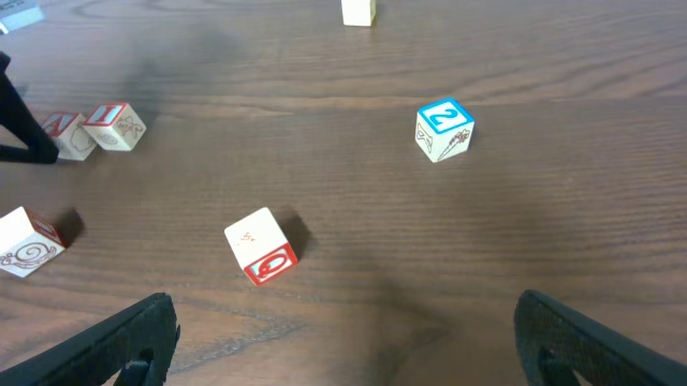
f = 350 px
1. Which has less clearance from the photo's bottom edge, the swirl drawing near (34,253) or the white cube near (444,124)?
The swirl drawing
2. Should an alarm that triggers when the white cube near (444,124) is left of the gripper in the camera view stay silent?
Yes
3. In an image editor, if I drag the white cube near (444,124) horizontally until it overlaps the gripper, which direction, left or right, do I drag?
Left
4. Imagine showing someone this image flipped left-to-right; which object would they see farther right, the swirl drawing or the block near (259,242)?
The swirl drawing
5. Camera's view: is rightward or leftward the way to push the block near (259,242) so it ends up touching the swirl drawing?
Leftward
